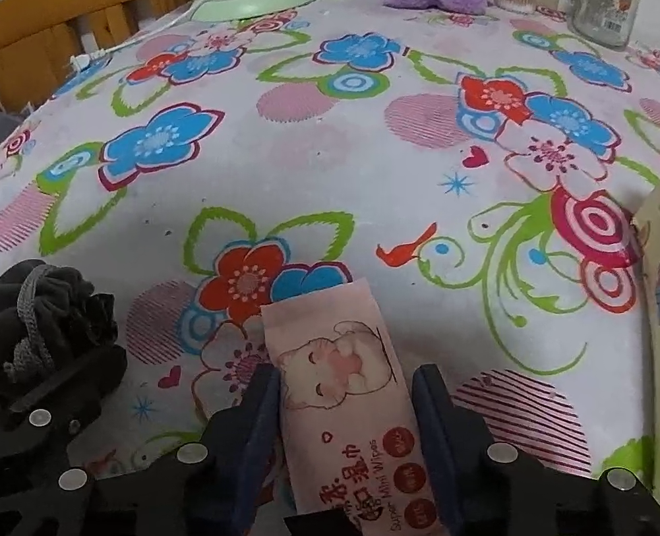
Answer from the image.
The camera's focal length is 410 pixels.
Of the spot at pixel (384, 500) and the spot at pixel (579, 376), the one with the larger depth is the spot at pixel (579, 376).
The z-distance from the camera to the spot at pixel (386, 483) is 98 millimetres.
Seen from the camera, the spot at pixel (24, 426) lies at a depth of 81 millimetres.
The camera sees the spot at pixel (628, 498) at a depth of 52 millimetres.
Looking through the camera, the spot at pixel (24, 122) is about 301 millimetres away.
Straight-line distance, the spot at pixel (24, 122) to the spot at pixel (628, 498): 478 millimetres.
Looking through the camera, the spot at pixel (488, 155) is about 203 millimetres away.
